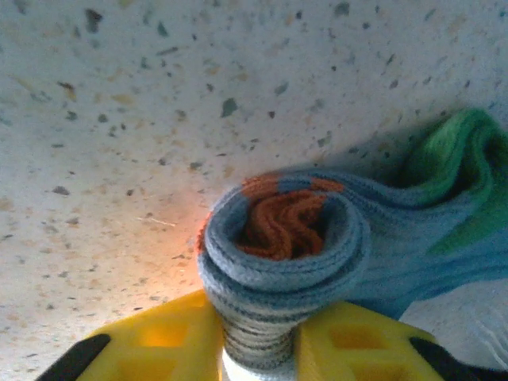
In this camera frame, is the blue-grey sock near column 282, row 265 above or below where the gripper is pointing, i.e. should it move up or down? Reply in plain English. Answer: Should be up.
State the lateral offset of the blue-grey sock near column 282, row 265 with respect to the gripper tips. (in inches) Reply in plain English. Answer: Just about 0.2 inches to the right.
